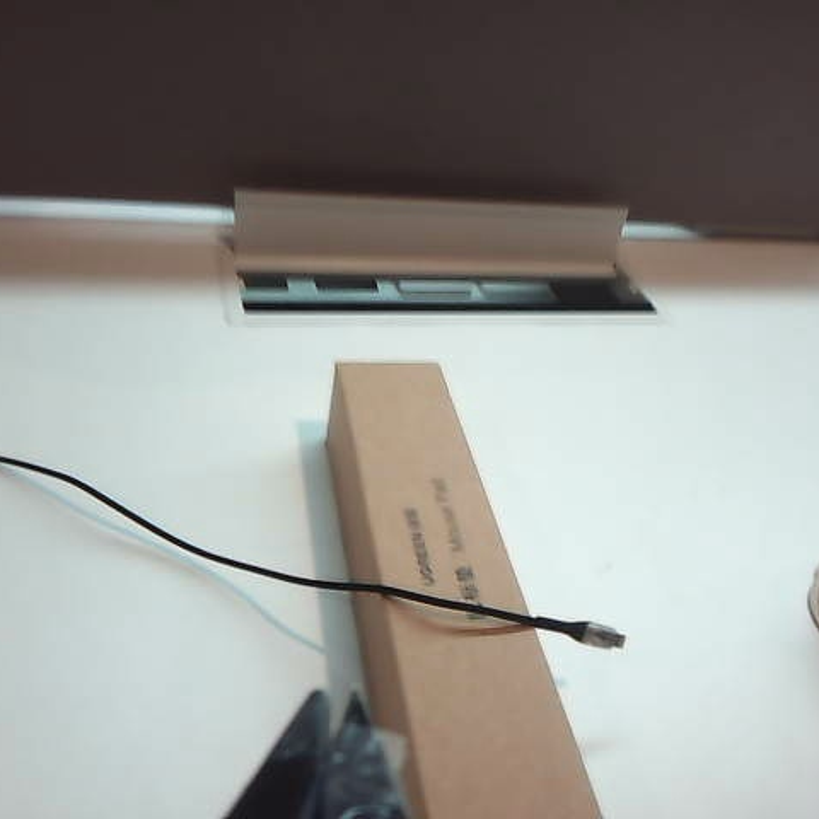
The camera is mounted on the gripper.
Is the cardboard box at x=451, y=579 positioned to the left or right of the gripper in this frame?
right

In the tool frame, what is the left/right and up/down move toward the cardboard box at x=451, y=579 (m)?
right 0.025 m, down 0.160 m

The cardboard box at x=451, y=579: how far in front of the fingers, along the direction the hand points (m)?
~0.209 m

